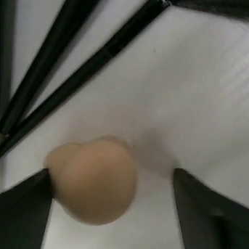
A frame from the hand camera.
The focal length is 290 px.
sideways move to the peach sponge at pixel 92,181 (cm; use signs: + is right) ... -1.0
